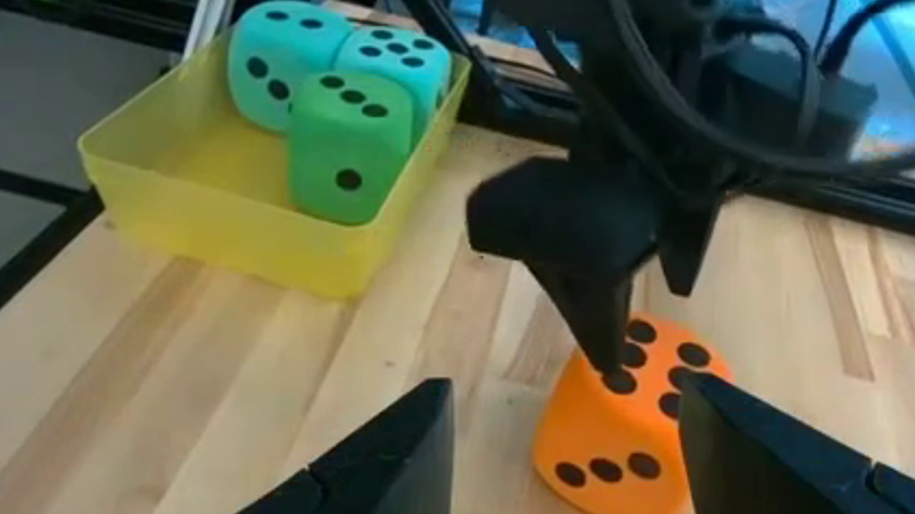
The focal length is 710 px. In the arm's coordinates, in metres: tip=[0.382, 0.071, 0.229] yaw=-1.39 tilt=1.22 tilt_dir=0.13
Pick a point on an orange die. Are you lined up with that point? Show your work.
Orange die: pixel (608, 450)
Going straight down, the gripper lands: below the image
Error right in the image ≈ 0.059 m
Error up in the image ≈ 0.134 m
Image right, in the arm's axes = (cos(yaw), sin(yaw)) = (cos(-1.39), sin(-1.39)) = (0.180, -0.984)
Image up, in the arm's axes = (-sin(yaw), cos(yaw)) = (0.984, 0.180)
Move = error right × image right + error up × image up = 0.059 × (0.180, -0.984) + 0.134 × (0.984, 0.180) = (0.142, -0.034) m
Goal = tip + move = (0.382, 0.071) + (0.142, -0.034) = (0.524, 0.037) m
Distance to move = √(0.142² + (-0.034)²) = 0.146 m
Lined up (within 0.02 m)? 0.146 ≥ 0.02, so no
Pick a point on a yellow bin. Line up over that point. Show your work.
Yellow bin: pixel (163, 202)
Going straight down, the gripper lands: below the image
Error right in the image ≈ -0.199 m
Error up in the image ≈ 0.286 m
Image right, in the arm's axes = (cos(yaw), sin(yaw)) = (cos(-1.39), sin(-1.39)) = (0.180, -0.984)
Image up, in the arm's axes = (-sin(yaw), cos(yaw)) = (0.984, 0.180)
Move = error right × image right + error up × image up = -0.199 × (0.180, -0.984) + 0.286 × (0.984, 0.180) = (0.246, 0.247) m
Goal = tip + move = (0.382, 0.071) + (0.246, 0.247) = (0.628, 0.318) m
Distance to move = √(0.246² + 0.247²) = 0.349 m
Already lined up (within 0.02 m)? 0.349 ≥ 0.02, so no
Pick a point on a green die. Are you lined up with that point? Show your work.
Green die: pixel (352, 107)
Going straight down, the gripper lands: below the image
Error right in the image ≈ -0.098 m
Error up in the image ≈ 0.354 m
Image right, in the arm's axes = (cos(yaw), sin(yaw)) = (cos(-1.39), sin(-1.39)) = (0.180, -0.984)
Image up, in the arm's axes = (-sin(yaw), cos(yaw)) = (0.984, 0.180)
Move = error right × image right + error up × image up = -0.098 × (0.180, -0.984) + 0.354 × (0.984, 0.180) = (0.331, 0.160) m
Goal = tip + move = (0.382, 0.071) + (0.331, 0.160) = (0.713, 0.231) m
Distance to move = √(0.331² + 0.160²) = 0.368 m
Lined up (within 0.02 m)? 0.368 ≥ 0.02, so no
